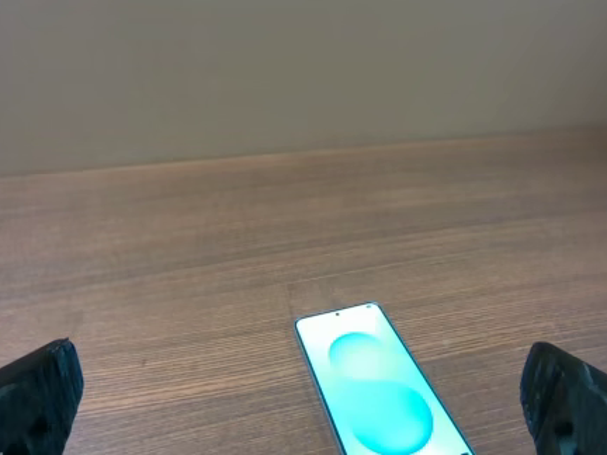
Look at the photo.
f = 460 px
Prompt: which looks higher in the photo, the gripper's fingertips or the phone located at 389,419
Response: The gripper's fingertips

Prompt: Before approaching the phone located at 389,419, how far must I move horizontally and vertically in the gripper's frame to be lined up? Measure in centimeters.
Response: 4.9 centimeters to the right and 16.1 centimeters down

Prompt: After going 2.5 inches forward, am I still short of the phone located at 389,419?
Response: Yes

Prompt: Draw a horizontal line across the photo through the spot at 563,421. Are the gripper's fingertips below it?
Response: No

